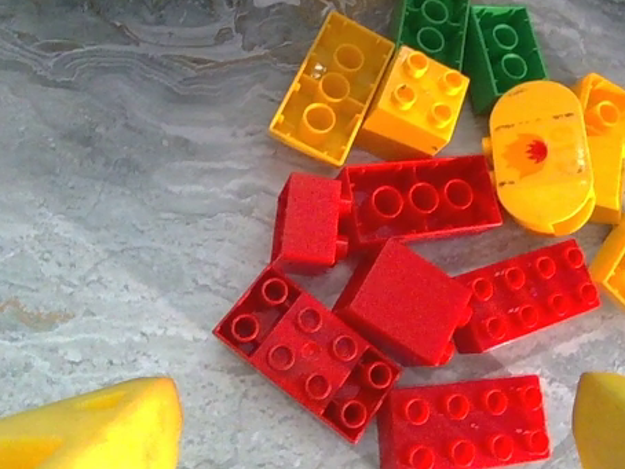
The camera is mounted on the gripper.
Which side, right or left, should the arm veer to deliberately nudge the orange lego at (410, 120)?
A) left B) right
B) right
Which side of the image is free of the green brick at (432, 13), left or right?
A) left B) right
A) left
